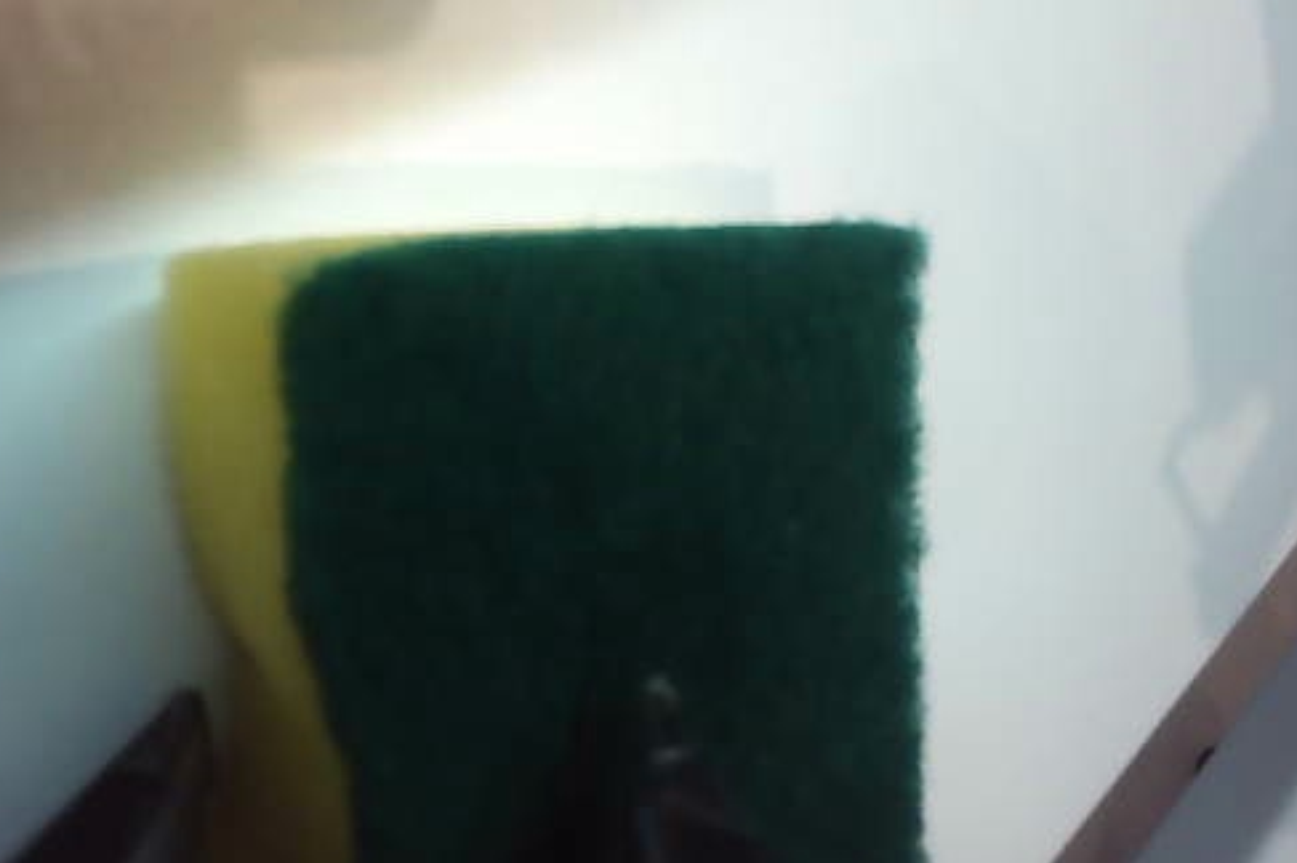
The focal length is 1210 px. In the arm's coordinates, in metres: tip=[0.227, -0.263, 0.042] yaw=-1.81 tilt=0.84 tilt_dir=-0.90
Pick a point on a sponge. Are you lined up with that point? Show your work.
Sponge: pixel (595, 518)
Where the gripper would land if it went straight down: (415, 740)
Offset right in the picture ≈ 0.008 m
Offset up in the picture ≈ 0.018 m
Picture right, in the arm's axes = (cos(yaw), sin(yaw)) = (cos(-1.81), sin(-1.81)) = (-0.237, -0.972)
Picture up, in the arm's axes = (-sin(yaw), cos(yaw)) = (0.972, -0.237)
Move = offset right * picture right + offset up * picture up = 0.008 * (-0.237, -0.972) + 0.018 * (0.972, -0.237) = (0.016, -0.012) m
New position = tip + move = (0.227, -0.263) + (0.016, -0.012) = (0.243, -0.275) m
Distance to move = sqrt(0.016^2 + (-0.012)^2) = 0.02000 m
Lined up (within 0.02 m)? 0.02000 >= 0.02, so no
